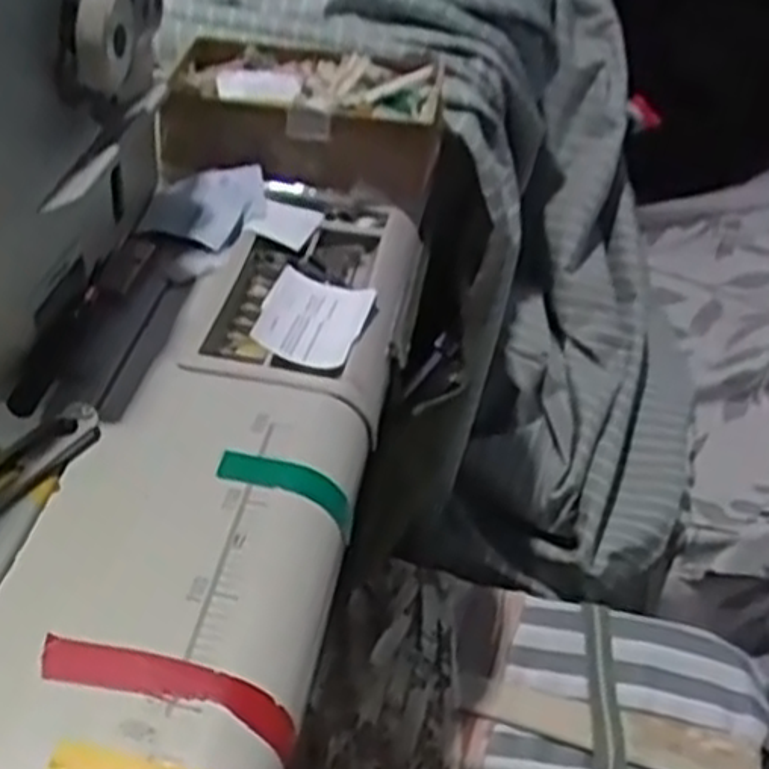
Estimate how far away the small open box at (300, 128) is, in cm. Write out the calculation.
Edges: (164, 99), (439, 144)
Real size: about 16.7 cm
Size in pixels = sqrt((439 - 164)^2 + (144 - 99)^2) = 279 px
Focal length: about 1020 px
Distance = focal length * real size / size in pixels = 1020 * 16.7 / 279 = 61.1 cm
